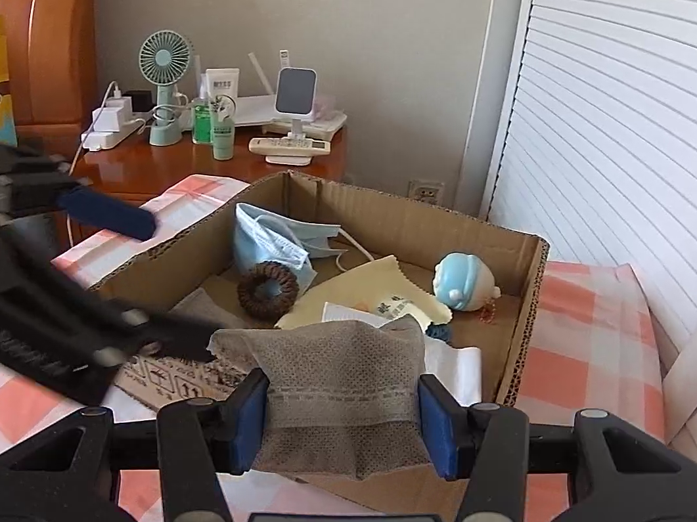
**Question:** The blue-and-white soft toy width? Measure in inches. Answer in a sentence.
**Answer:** To fit around the blue-and-white soft toy, the fingers should spread 1.8 in.

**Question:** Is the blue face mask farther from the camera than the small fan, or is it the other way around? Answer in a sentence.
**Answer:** Of the blue face mask and the small fan, the camera is farther from the small fan.

